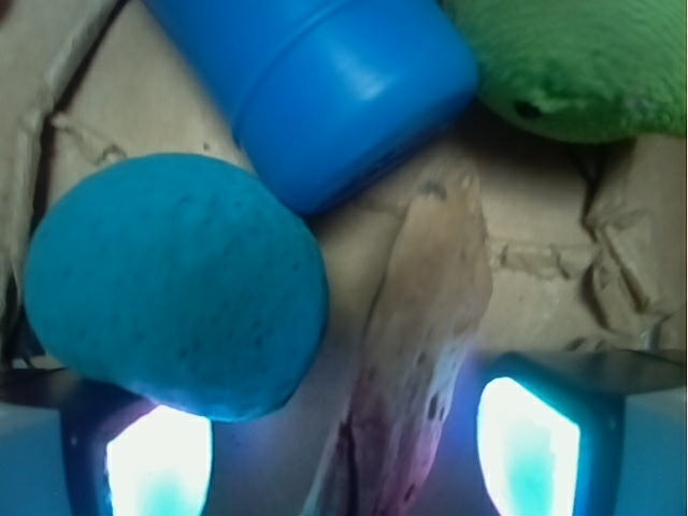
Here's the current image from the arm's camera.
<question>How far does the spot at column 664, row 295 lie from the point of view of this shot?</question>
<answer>62 millimeters</answer>
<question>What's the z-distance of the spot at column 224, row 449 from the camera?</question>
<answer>62 millimeters</answer>
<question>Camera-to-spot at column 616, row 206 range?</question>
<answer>62 millimeters</answer>
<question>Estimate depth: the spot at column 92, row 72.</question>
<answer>63 millimeters</answer>
